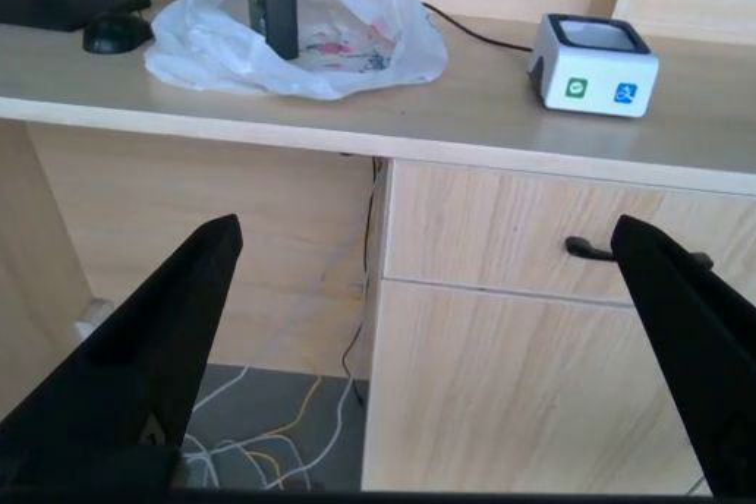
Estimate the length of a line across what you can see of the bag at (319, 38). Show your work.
Real size ≈ 29.3 cm
Edge pixels: (156, 38), (441, 38)
Apparent size = 441 - 156 = 285 px
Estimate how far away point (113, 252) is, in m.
1.122
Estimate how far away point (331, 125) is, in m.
0.391
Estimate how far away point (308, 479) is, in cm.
110.7
